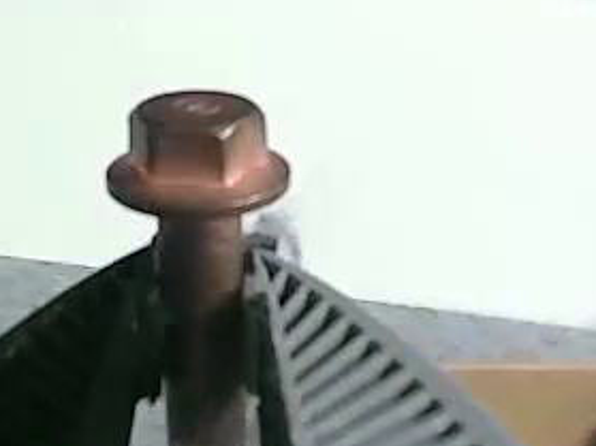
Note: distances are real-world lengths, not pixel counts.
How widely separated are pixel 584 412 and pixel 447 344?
0.336 ft

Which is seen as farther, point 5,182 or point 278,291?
point 5,182

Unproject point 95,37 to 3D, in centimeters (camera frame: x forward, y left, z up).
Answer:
(44.7, 9.6, 8.8)

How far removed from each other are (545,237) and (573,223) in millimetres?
19

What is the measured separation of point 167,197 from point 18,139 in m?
0.375

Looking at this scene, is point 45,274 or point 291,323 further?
point 45,274

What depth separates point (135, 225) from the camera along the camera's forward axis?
49.7cm

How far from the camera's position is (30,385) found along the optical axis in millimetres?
101

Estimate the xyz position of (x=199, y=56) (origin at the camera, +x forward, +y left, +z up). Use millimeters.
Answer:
(469, 48, 82)

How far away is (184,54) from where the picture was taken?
466 millimetres

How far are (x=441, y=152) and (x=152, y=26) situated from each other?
0.179 meters

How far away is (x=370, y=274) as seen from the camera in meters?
0.557

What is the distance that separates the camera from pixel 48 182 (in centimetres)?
47.2

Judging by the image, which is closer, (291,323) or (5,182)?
(291,323)

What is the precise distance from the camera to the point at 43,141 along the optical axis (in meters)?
0.462

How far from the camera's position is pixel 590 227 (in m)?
0.593

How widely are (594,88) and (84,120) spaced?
11.29 inches

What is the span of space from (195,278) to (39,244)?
392mm

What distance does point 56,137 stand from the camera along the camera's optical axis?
46.3cm

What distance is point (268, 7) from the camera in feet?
1.539

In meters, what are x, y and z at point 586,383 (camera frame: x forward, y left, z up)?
(0.443, -0.125, -0.069)
